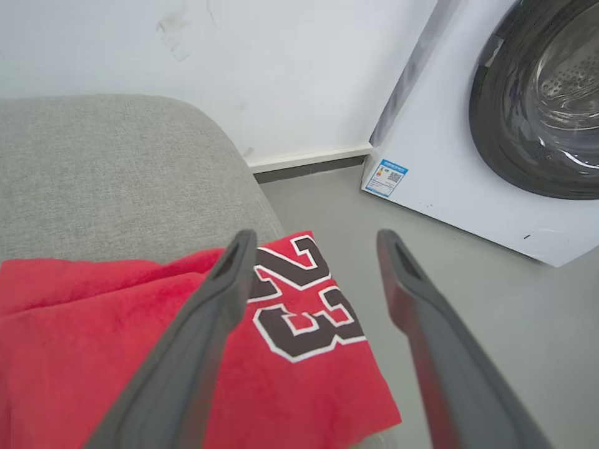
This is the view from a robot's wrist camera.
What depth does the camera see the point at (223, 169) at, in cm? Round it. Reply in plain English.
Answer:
The point at (223, 169) lies at roughly 30 cm from the camera.
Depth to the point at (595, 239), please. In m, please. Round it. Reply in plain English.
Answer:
The point at (595, 239) has a depth from the camera of 0.69 m.
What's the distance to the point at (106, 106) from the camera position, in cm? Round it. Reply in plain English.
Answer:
Looking through the camera, the point at (106, 106) is about 30 cm away.
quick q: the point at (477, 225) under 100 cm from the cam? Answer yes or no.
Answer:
yes
